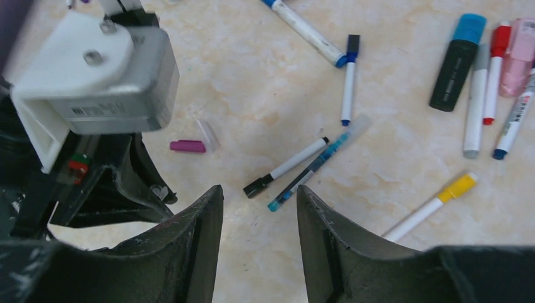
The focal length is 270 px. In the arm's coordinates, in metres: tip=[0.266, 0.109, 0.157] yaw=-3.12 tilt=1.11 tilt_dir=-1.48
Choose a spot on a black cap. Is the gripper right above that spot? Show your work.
Black cap: pixel (257, 186)
Spot straight below the gripper: (281, 204)
Offset right in the picture: about -0.026 m
Offset up in the picture: about 0.019 m
Picture right, in the arm's axes = (cos(yaw), sin(yaw)) = (cos(-3.12), sin(-3.12)) = (-1.000, -0.022)
Picture up, in the arm's axes = (-sin(yaw), cos(yaw)) = (0.022, -1.000)
Move = offset right * picture right + offset up * picture up = -0.026 * (-1.000, -0.022) + 0.019 * (0.022, -1.000) = (0.026, -0.018) m
New position = tip + move = (0.266, 0.109) + (0.026, -0.018) = (0.292, 0.091) m
Distance to move = sqrt(0.026^2 + (-0.018)^2) = 0.032 m
Lined up (within 0.02 m)? 0.032 >= 0.02, so no
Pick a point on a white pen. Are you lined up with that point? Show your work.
White pen: pixel (476, 103)
Spot straight below the gripper: (281, 204)
Offset right in the picture: about 0.198 m
Offset up in the picture: about 0.098 m
Picture right, in the arm's axes = (cos(yaw), sin(yaw)) = (cos(-3.12), sin(-3.12)) = (-1.000, -0.022)
Picture up, in the arm's axes = (-sin(yaw), cos(yaw)) = (0.022, -1.000)
Move = offset right * picture right + offset up * picture up = 0.198 * (-1.000, -0.022) + 0.098 * (0.022, -1.000) = (-0.196, -0.102) m
New position = tip + move = (0.266, 0.109) + (-0.196, -0.102) = (0.070, 0.007) m
Distance to move = sqrt((-0.196)^2 + (-0.102)^2) = 0.221 m
Lined up (within 0.02 m)? 0.221 >= 0.02, so no
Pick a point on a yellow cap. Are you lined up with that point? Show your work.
Yellow cap: pixel (463, 184)
Spot straight below the gripper: (281, 204)
Offset right in the picture: about 0.173 m
Offset up in the picture: about 0.017 m
Picture right, in the arm's axes = (cos(yaw), sin(yaw)) = (cos(-3.12), sin(-3.12)) = (-1.000, -0.022)
Picture up, in the arm's axes = (-sin(yaw), cos(yaw)) = (0.022, -1.000)
Move = offset right * picture right + offset up * picture up = 0.173 * (-1.000, -0.022) + 0.017 * (0.022, -1.000) = (-0.173, -0.021) m
New position = tip + move = (0.266, 0.109) + (-0.173, -0.021) = (0.093, 0.088) m
Distance to move = sqrt((-0.173)^2 + (-0.021)^2) = 0.174 m
Lined up (within 0.02 m)? 0.174 >= 0.02, so no
